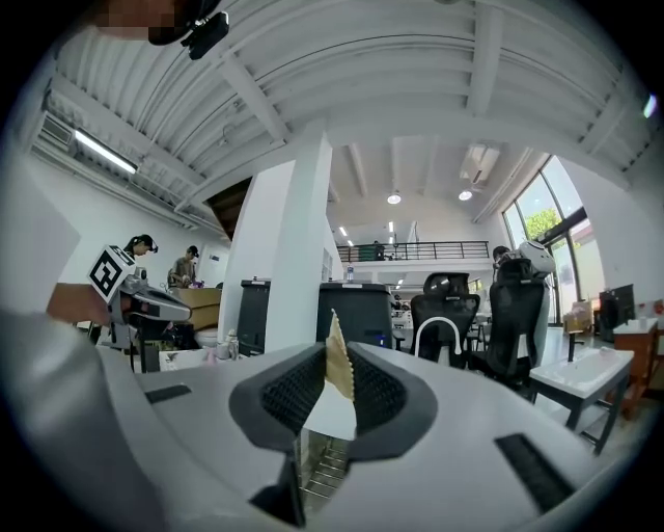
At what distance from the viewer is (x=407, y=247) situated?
6.12 metres

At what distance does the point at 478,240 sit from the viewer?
4.80 metres

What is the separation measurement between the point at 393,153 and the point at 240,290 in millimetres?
5240

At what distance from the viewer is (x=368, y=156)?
14.429 ft

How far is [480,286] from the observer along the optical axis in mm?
4778

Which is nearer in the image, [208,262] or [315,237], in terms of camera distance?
[315,237]

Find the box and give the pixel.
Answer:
(340, 372)

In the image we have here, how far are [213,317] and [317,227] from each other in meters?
1.59

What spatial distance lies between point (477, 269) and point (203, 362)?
726.1 centimetres

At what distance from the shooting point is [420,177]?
182.49 inches

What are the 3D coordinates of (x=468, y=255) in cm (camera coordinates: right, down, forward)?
(510.7, -41.6, 493.0)

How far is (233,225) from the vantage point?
257.0 cm

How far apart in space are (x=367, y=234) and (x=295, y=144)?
228.31 inches

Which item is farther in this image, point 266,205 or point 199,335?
point 266,205

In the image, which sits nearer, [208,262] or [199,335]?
[199,335]

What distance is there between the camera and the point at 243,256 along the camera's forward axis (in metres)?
1.51

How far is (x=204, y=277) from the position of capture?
132.15 inches

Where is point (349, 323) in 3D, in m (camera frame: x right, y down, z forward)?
(0.094, 0.382, 0.999)
